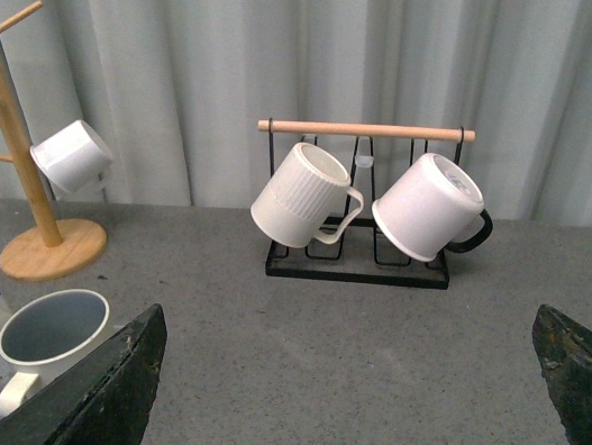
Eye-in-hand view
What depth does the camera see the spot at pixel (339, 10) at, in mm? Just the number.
552
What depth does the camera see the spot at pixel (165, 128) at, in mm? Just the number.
647
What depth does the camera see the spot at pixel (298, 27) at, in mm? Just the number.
585
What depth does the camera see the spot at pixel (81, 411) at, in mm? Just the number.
68
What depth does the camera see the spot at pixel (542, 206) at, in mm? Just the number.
701
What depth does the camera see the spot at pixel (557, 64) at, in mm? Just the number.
554
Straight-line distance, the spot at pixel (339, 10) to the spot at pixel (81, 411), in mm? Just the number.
573
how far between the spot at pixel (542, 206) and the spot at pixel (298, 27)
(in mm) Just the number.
467
